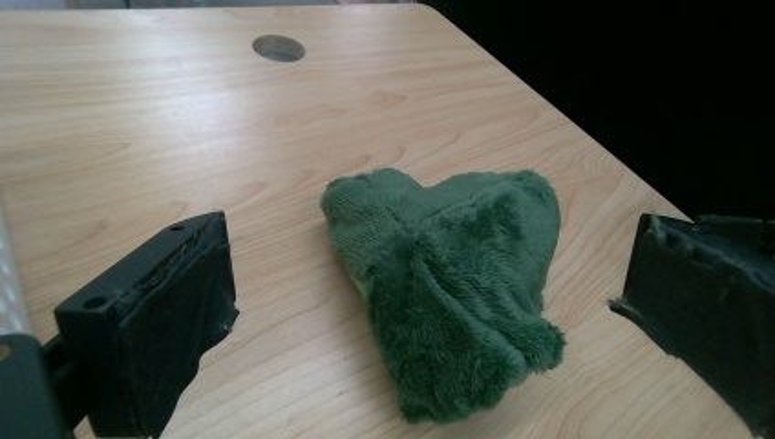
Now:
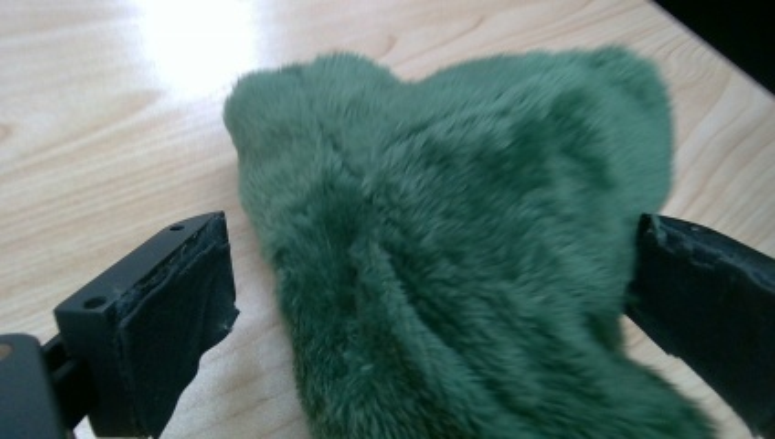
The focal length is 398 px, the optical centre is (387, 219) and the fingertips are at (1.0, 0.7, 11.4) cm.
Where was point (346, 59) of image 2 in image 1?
[389, 173]
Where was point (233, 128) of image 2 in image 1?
[328, 208]
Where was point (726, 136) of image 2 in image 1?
[619, 212]
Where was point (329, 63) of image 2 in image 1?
[381, 175]
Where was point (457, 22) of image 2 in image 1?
[443, 137]
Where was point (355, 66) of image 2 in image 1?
[395, 177]
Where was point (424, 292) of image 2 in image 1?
[443, 278]
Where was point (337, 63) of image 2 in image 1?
[385, 175]
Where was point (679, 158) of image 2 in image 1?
[586, 227]
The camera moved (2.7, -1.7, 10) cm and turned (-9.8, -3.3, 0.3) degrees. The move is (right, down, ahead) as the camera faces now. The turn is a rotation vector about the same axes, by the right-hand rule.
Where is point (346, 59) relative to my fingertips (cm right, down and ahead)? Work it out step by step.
Match in image 1: (389, 173)
Lens distortion: small
Corrected for the turn = (389, 173) rotated by (9.8, 3.3, -0.3) degrees = (412, 102)
Disparity in x = 412 - 346 = 66 px
Pixels from centre = 412 - 387 = 25 px
Depth = (focal length * move right - pixels from centre * move ahead) / disparity = (398 * 2.7 - 25 * 10) / 66 = (1074.6 - 250) / 66 = 824.6 / 66 = 12.5 cm
Right of the camera = (x - centre x) * depth / focal length = (346 - 387) * 12.5 / 398 = -1.3 cm
Down from the camera = (y - centre y) * depth / focal length = (59 - 219) * 12.5 / 398 = -5.0 cm
From the fingertips = (right, down, depth) - fingertips = (-1.3, -5.0, 12.5) - (1.0, 0.7, 11.4) = (-2.3, -5.7, 1.1) cm
Between the fingers? no
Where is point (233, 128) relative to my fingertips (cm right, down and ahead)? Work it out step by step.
Match in image 1: (328, 208)
Lens distortion: small
Corrected for the turn = (328, 208) rotated by (9.8, 3.3, -0.3) degrees = (350, 139)
Disparity in x = 350 - 233 = 117 px
Pixels from centre = 350 - 387 = -37 px
Depth = (focal length * move right - pixels from centre * move ahead) / disparity = (398 * 2.7 - (-37) * 10) / 117 = (1074.6 - (-370)) / 117 = 1444.6 / 117 = 12.3 cm
Right of the camera = (x - centre x) * depth / focal length = (233 - 387) * 12.3 / 398 = -4.8 cm
Down from the camera = (y - centre y) * depth / focal length = (128 - 219) * 12.3 / 398 = -2.8 cm
From the fingertips = (right, down, depth) - fingertips = (-4.8, -2.8, 12.3) - (1.0, 0.7, 11.4) = (-5.8, -3.5, 0.9) cm
Between the fingers? no
